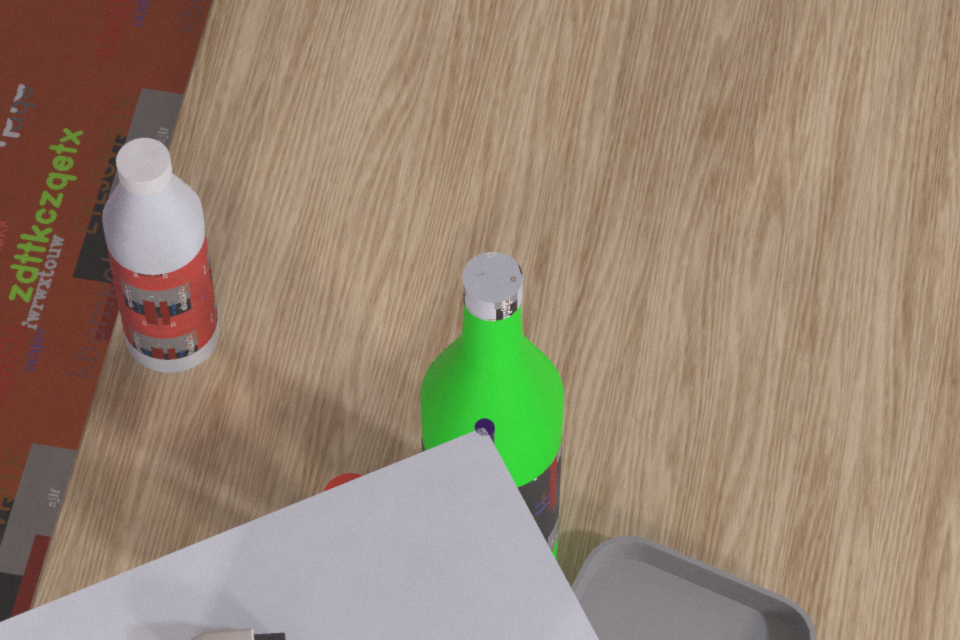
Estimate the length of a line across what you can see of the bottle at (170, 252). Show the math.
Actual size: about 5.7 cm
Edges: (110, 262), (207, 247)
Apparent size = sqrt((207 - 110)^2 + (262 - 247)^2) = 98 px
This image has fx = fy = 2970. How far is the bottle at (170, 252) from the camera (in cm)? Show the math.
Distance = focal length * actual size / apparent size = 2970 * 5.7 / 98 = 172.7 cm
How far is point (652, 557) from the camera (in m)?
1.710
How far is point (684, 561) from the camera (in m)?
1.696
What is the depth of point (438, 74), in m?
1.910
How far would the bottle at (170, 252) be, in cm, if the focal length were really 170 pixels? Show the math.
Distance = focal length * actual size / apparent size = 170 * 5.7 / 98 = 9.9 cm
